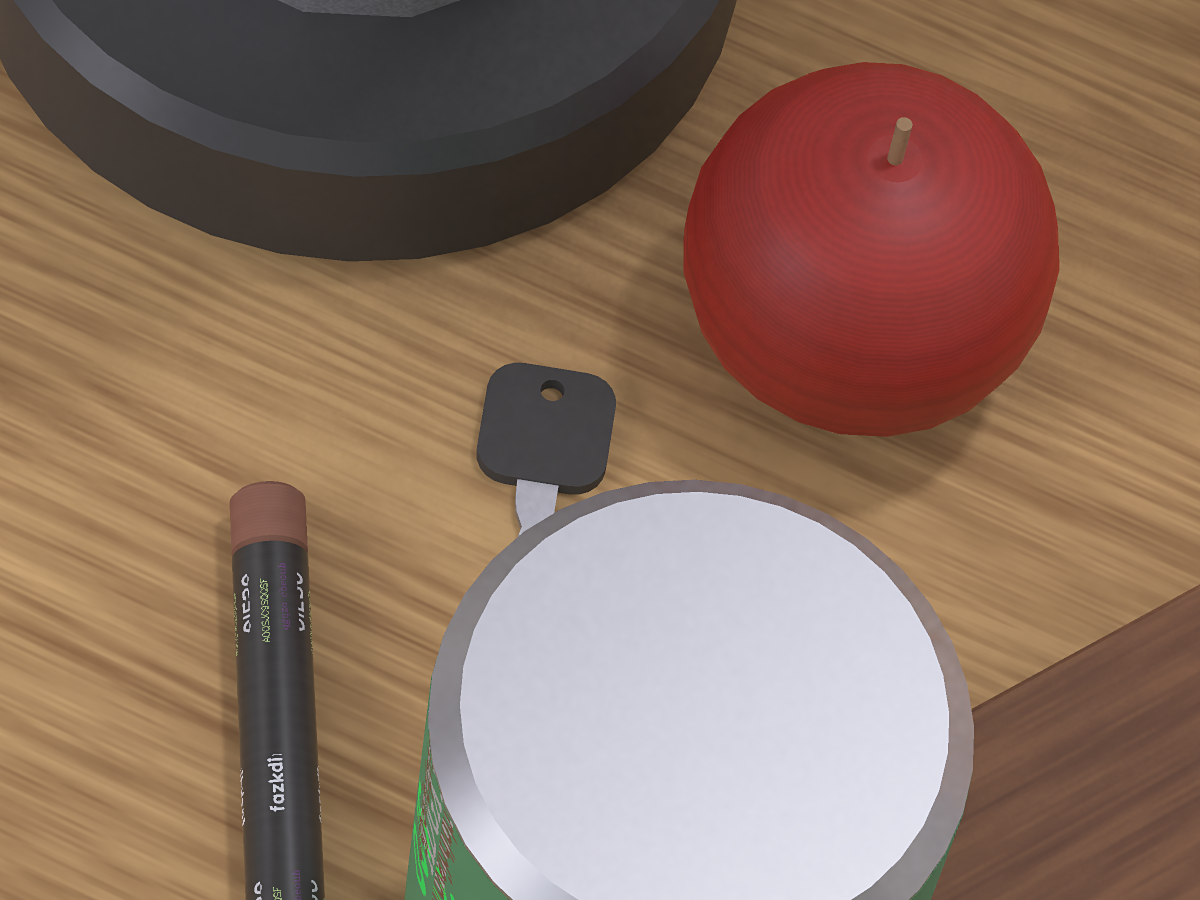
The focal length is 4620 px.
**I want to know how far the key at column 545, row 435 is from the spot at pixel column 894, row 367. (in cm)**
6.4

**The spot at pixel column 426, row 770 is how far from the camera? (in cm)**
62.5

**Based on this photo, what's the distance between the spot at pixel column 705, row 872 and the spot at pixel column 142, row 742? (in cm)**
15.0

